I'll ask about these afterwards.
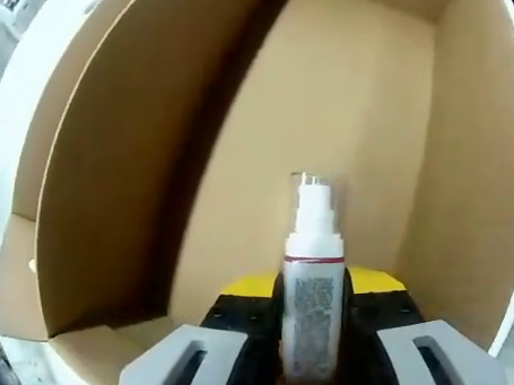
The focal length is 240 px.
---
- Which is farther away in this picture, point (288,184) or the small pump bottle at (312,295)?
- point (288,184)
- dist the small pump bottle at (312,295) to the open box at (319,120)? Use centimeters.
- 9.7 centimeters
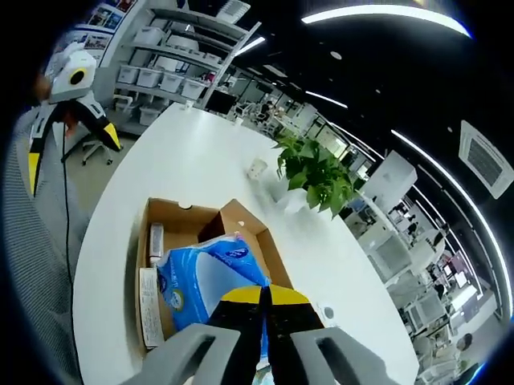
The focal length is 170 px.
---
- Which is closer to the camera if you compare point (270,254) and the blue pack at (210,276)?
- the blue pack at (210,276)
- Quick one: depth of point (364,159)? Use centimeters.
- 526.8 centimeters
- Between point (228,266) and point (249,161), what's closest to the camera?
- point (228,266)
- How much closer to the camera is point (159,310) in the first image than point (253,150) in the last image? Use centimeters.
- 96.1 centimeters
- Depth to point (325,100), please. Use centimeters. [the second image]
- 482.3 centimeters
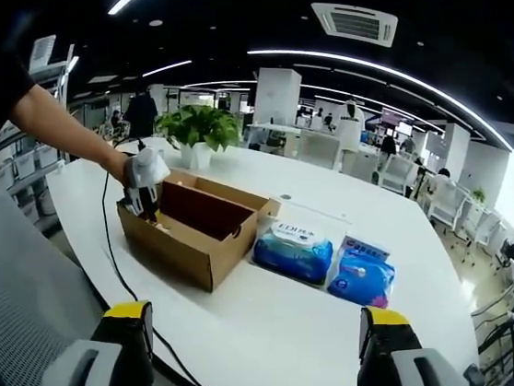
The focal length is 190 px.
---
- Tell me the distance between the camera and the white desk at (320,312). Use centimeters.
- 27.1 centimeters
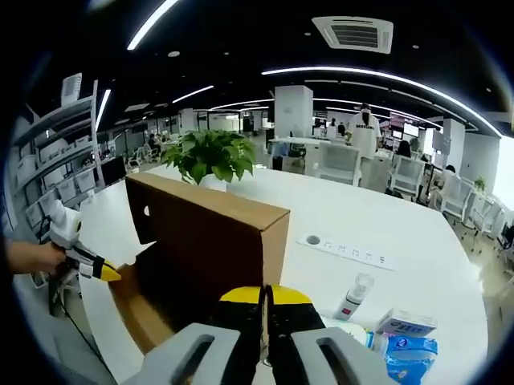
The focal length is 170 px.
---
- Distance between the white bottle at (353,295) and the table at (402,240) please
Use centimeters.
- 40.4 centimeters
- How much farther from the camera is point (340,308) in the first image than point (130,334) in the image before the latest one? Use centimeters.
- 4.1 centimeters
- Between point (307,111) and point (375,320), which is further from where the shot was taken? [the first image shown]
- point (307,111)
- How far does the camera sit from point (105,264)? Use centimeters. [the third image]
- 29.4 centimeters
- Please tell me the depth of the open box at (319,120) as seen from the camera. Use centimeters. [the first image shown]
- 13.5 centimeters
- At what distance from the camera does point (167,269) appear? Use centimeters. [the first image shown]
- 14.4 centimeters
